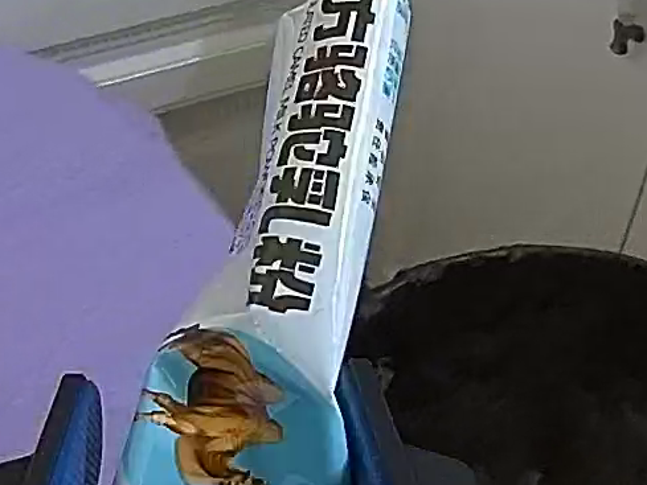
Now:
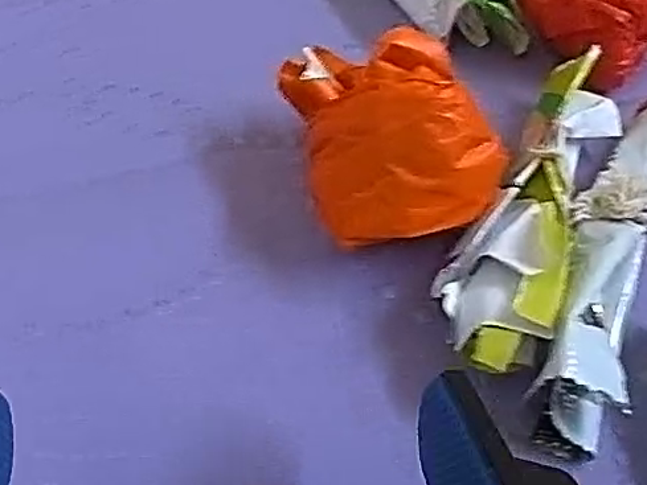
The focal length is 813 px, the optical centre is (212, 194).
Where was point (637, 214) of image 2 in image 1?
out of view
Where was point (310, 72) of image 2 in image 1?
out of view
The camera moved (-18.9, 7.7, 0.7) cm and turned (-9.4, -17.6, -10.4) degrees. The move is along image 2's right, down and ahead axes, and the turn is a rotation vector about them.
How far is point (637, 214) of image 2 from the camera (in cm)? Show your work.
Same point in image 1: out of view, so can't triangulate
Depth by eye ≈ 15.9 cm
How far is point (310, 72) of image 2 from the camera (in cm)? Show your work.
Same point in image 1: out of view, so can't triangulate
Depth by eye ≈ 17.8 cm
